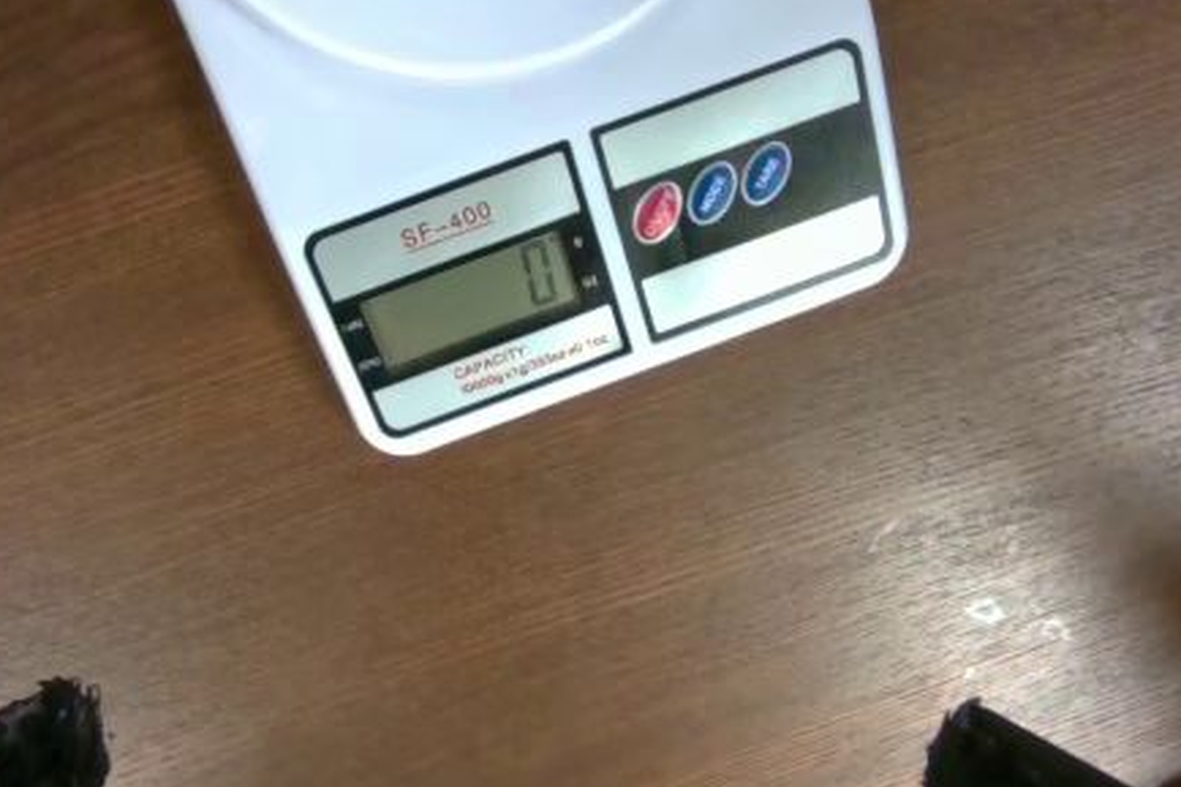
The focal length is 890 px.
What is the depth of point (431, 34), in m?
0.196
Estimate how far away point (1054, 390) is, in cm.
26.3
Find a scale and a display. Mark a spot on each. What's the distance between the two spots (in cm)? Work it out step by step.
Scale: pixel (564, 134), depth ≈ 21.0 cm
Display: pixel (504, 287), depth ≈ 22.1 cm
Gap in the image plane ≈ 3.7 cm
Depth gap = 22.1 − 21.0 = 1.1 cm
Total distance = √(gap in the image plane² + depth gap²) = √(3.7² + 1.1²) = 3.9 cm
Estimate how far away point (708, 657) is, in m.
0.272
